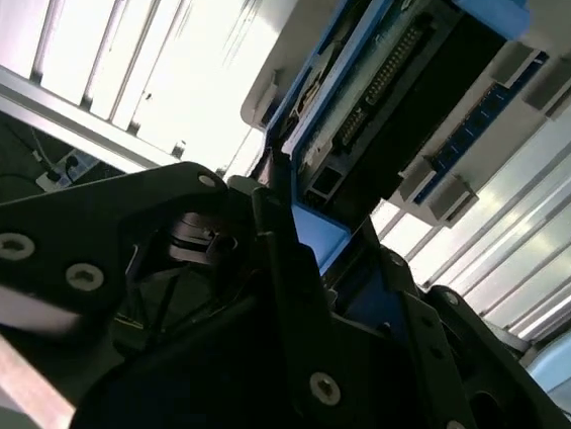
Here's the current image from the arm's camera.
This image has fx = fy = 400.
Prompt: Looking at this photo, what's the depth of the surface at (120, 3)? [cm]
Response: It's 28.2 centimetres away.

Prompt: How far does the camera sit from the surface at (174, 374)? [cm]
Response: Maybe 6.3 centimetres.

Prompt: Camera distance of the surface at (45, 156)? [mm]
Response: Estimated at 1218 millimetres.

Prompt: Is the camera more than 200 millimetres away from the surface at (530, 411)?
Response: No

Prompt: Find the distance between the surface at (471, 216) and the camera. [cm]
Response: Roughly 37.0 centimetres.

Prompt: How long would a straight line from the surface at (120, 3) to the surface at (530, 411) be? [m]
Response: About 0.322 metres apart.

